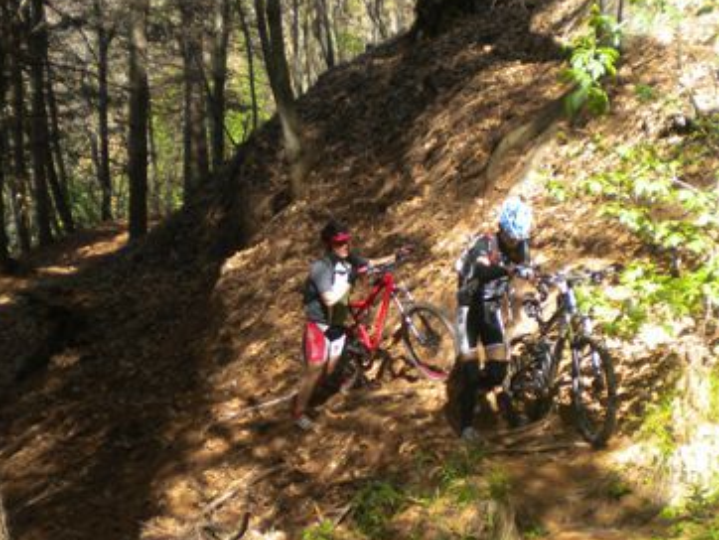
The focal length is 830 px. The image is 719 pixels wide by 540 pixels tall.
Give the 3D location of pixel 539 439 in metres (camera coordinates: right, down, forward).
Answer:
(1.43, 1.35, 6.46)

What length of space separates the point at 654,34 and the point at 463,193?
3.01 meters

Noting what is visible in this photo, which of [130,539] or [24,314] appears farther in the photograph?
[24,314]

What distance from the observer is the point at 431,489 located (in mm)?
6212

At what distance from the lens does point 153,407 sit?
34.6ft

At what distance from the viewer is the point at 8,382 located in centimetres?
1300

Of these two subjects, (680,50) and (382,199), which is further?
(382,199)

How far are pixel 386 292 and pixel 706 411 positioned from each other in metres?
3.83

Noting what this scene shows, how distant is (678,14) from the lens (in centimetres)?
582

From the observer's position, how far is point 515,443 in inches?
257

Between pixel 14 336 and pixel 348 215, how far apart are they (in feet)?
22.3

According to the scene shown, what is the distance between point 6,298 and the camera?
17854 mm

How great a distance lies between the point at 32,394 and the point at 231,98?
2178 centimetres

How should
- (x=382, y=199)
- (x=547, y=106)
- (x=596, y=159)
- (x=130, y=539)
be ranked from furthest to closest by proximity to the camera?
(x=382, y=199)
(x=547, y=106)
(x=596, y=159)
(x=130, y=539)

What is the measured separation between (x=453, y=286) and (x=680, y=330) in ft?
10.1

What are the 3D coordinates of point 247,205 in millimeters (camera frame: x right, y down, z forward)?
(-1975, -1137, 14807)

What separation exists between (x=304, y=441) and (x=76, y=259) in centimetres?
1469

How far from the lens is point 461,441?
671 centimetres

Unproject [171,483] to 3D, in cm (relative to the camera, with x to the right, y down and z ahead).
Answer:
(-183, 209, 813)

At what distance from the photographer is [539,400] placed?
6.71 metres

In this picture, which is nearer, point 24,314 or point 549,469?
point 549,469

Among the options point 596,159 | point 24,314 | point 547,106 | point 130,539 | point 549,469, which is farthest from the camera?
point 24,314

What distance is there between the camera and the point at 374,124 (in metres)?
14.6
